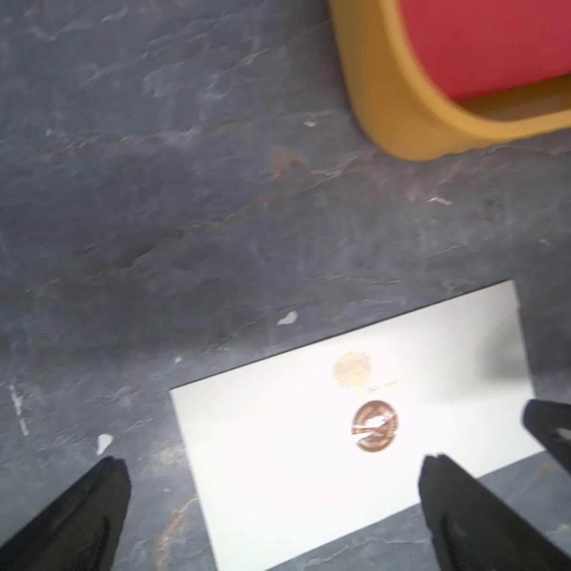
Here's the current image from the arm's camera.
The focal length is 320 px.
1. Would you say the white envelope or the orange storage box located at <416, 123> is closer to the gripper's fingertips?
A) the orange storage box B) the white envelope
B
2. Are the fingers to the right of the round brown seal?
A) Yes B) No
B
3. Determine whether a 0.1 m forward translation of the gripper moves the fingertips beyond the point level with the round brown seal.
A) No B) Yes
B
4. To drag the round brown seal across to the orange storage box located at <416, 123>, does it go up or down in the image?
A) down B) up
B
